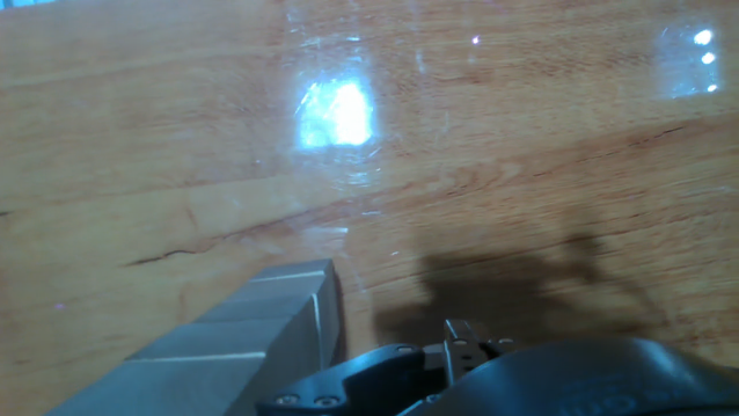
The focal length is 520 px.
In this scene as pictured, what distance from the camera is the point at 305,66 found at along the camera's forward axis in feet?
1.422

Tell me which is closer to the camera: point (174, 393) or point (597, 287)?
point (174, 393)

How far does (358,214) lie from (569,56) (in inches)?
8.55

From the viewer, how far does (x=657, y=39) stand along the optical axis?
429 mm

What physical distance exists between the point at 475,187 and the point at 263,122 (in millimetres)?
185

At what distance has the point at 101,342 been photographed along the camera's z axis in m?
0.448

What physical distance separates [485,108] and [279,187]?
7.23 inches

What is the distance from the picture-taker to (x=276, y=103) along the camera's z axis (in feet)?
1.429

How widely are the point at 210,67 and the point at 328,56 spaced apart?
0.320 feet

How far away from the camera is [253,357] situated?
20.7cm

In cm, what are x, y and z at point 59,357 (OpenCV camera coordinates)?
(-26.3, 12.7, 44.9)

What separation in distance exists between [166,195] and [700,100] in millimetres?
450

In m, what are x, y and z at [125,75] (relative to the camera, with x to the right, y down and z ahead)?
(-0.200, -0.108, 0.436)

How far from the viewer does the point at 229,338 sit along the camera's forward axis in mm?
234

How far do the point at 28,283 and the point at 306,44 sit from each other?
1.008 feet

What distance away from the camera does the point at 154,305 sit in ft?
1.463

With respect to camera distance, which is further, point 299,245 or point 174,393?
point 299,245

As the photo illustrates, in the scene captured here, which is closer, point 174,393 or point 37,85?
point 174,393

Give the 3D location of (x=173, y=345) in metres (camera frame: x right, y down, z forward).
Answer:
(-0.085, 0.060, 0.229)

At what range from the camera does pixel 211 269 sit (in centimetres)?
44.4

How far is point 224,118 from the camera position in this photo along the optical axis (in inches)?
17.20
